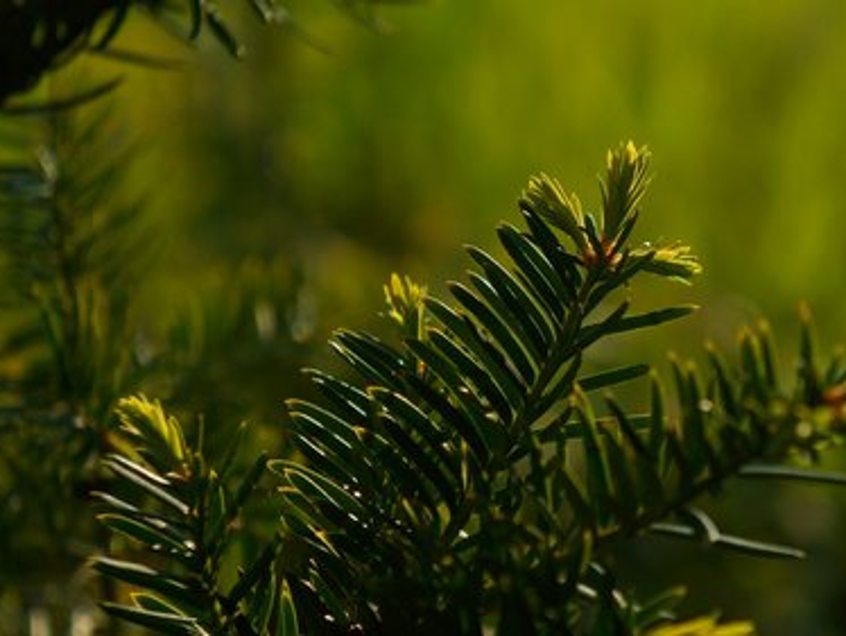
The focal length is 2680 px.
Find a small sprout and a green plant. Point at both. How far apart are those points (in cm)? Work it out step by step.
Small sprout: pixel (623, 186), depth ≈ 50.5 cm
Green plant: pixel (503, 449), depth ≈ 51.1 cm
Difference across the image ≈ 5.5 cm
Depth difference = 51.1 - 50.5 = 0.6 cm
Distance = √(difference across the image² + depth difference²) = √(5.5² + 0.6²) = 5.5 cm
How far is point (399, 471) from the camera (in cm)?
50.8
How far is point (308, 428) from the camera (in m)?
0.514
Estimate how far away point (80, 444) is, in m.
0.636
